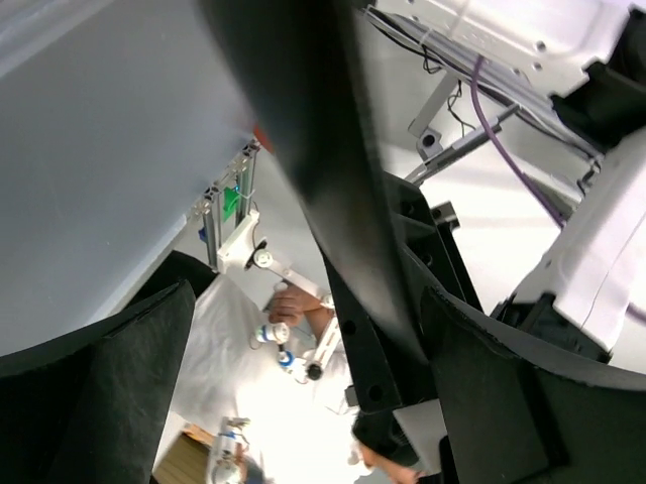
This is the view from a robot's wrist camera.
**Guess how far point (349, 335) is from the lens. Answer in mm. A rough figure will do. Return JSON.**
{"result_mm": 184}

**Can you tell how much farther the camera is from point (523, 73) than from point (113, 448) (mm)? A rough figure will do. Return JSON.**
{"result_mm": 239}

**Tell me how far it is between point (349, 335) and point (458, 391). Answer in mm. A rough figure will do. Return JSON.**
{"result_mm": 80}

**point (458, 391) vs point (496, 285), which is further away
Return JSON.**
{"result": "point (496, 285)"}

**Work out how far point (436, 436) is from the camera's viewpoint. Answer in mm. A rough figure will do. Return JSON.**
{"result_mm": 181}

